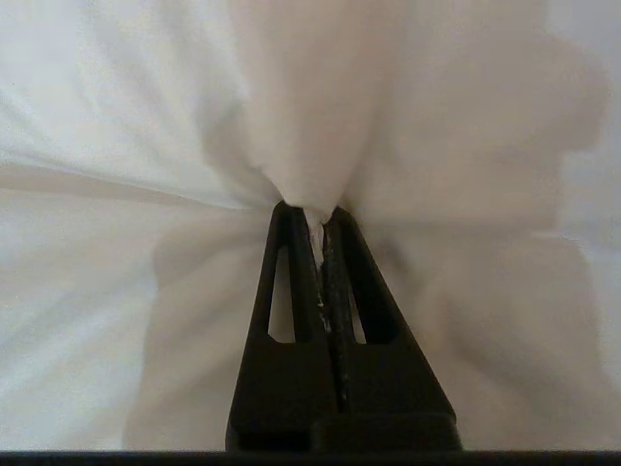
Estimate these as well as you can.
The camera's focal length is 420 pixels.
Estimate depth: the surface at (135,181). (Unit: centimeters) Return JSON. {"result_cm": 15.0}
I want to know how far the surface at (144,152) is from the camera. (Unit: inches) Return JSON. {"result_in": 5.7}
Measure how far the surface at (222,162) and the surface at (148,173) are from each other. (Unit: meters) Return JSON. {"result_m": 0.029}
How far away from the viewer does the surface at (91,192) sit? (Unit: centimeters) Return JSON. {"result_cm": 14.9}
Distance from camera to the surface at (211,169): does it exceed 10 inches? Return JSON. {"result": false}
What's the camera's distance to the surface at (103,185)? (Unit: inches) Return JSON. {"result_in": 5.9}
